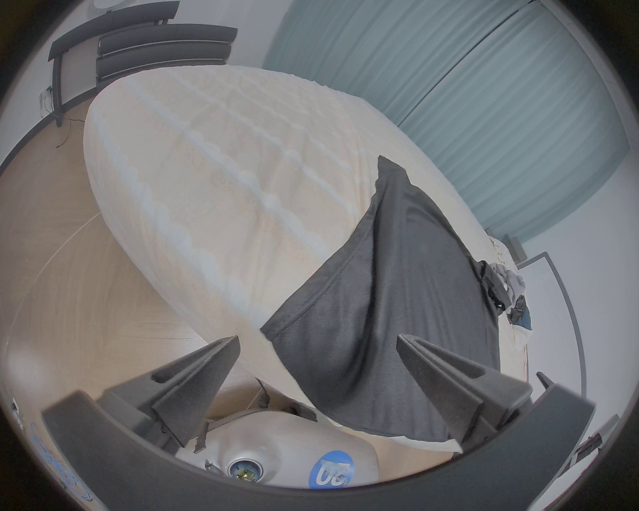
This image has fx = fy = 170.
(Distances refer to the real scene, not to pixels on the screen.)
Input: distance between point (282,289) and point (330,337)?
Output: around 48mm
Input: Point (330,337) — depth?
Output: around 113mm
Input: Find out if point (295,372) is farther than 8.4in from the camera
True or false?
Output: false
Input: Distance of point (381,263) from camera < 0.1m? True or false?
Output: false
